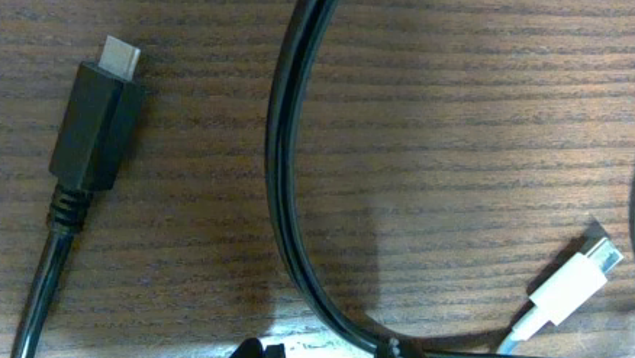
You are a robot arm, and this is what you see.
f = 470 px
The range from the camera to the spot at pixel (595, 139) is 11 cm.
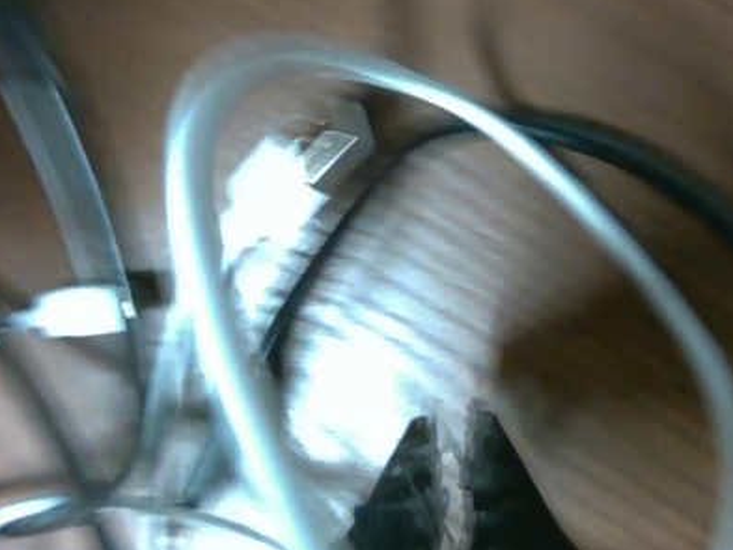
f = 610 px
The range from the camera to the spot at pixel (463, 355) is 11 cm.
